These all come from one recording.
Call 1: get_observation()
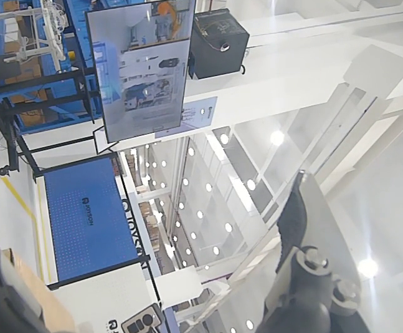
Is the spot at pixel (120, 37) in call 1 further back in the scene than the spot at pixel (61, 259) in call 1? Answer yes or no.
No.
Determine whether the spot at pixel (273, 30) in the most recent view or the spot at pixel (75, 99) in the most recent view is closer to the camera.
The spot at pixel (75, 99) in the most recent view.
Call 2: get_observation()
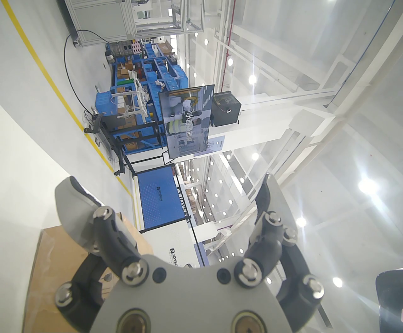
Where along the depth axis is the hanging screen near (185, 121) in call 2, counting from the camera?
About 238 cm.
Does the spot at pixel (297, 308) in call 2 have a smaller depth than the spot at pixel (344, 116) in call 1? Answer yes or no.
Yes.
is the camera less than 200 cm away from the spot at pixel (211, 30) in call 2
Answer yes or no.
No.
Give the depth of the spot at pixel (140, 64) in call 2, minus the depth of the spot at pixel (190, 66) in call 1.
70 cm.
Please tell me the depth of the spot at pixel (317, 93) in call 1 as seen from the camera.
About 434 cm.
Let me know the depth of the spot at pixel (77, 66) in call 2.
About 204 cm.
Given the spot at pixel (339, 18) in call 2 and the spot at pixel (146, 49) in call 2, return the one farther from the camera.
The spot at pixel (146, 49) in call 2.
